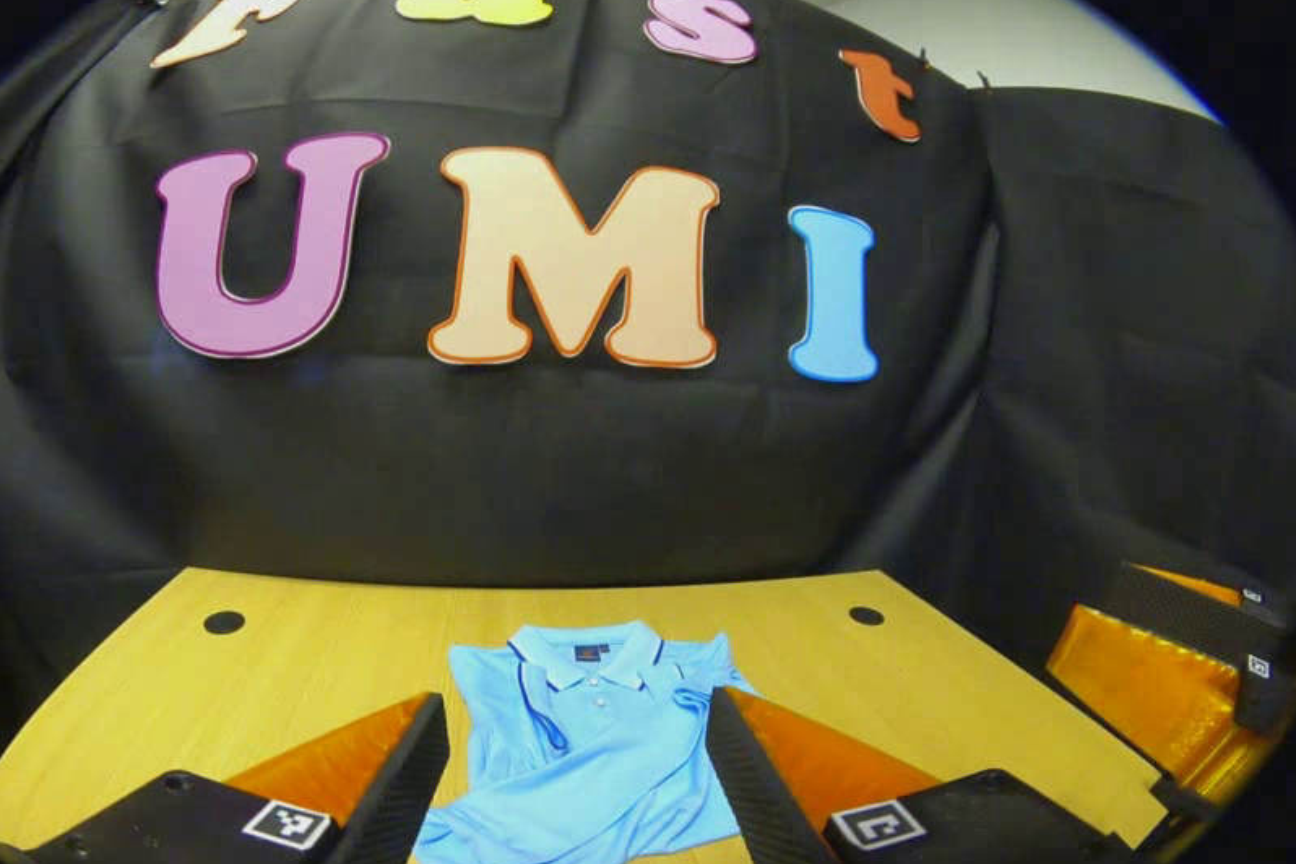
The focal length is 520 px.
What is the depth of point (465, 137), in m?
0.487
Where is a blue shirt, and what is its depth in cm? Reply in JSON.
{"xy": [595, 790], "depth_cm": 33.3}
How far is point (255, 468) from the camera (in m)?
0.548
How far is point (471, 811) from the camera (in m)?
0.291
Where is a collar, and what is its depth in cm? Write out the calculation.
Location: (544, 643)
Edge pixels: (518, 655), (660, 655)
Span in the image = 660 − 518 = 142 px
Real span ≈ 14.9 cm
Distance = focal length × real span / span in the image = 520 × 14.9 / 142 = 54.6 cm
